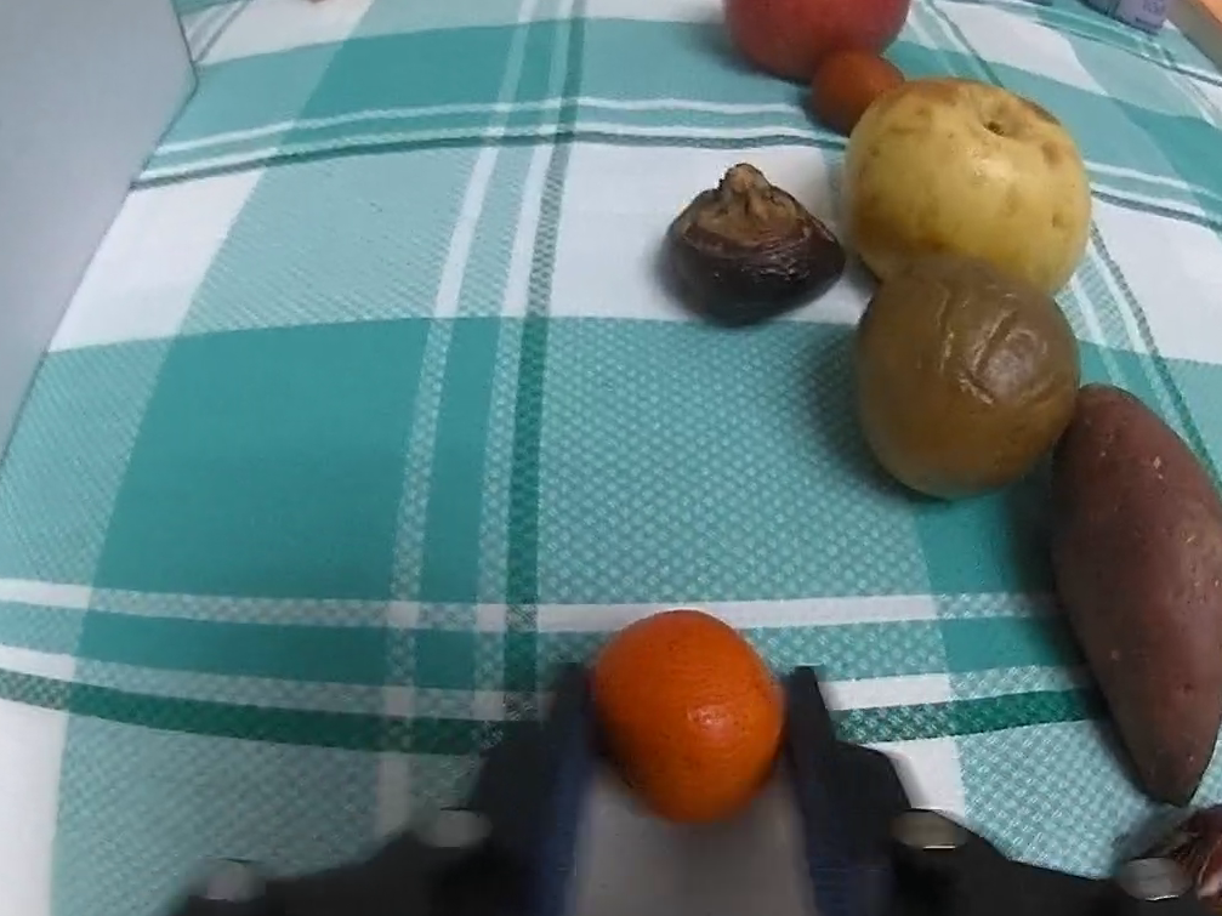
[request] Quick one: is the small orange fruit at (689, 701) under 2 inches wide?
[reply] yep
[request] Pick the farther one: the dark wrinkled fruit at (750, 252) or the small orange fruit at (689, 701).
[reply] the dark wrinkled fruit
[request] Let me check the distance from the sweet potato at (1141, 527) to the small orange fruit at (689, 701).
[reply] 3.4 inches
